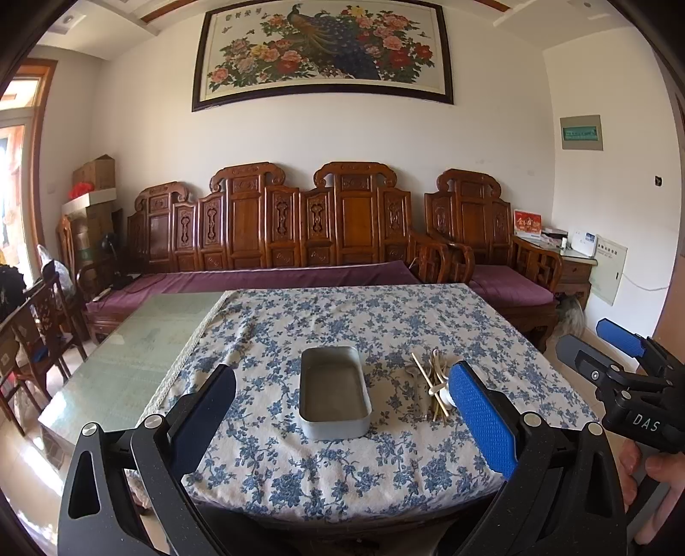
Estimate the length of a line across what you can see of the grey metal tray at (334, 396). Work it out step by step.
Physical size: about 13.6 cm
Edges: (299, 393), (367, 393)
Size in the image = 367 - 299 = 68 px
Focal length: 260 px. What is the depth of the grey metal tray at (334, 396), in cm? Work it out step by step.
Depth = focal length * physical size / size in the image = 260 * 13.6 / 68 = 52.0 cm
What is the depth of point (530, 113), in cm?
135.6
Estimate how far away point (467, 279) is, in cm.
113.3
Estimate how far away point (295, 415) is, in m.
0.455
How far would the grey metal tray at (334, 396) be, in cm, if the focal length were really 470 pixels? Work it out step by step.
Depth = focal length * physical size / size in the image = 470 * 13.6 / 68 = 94.0 cm
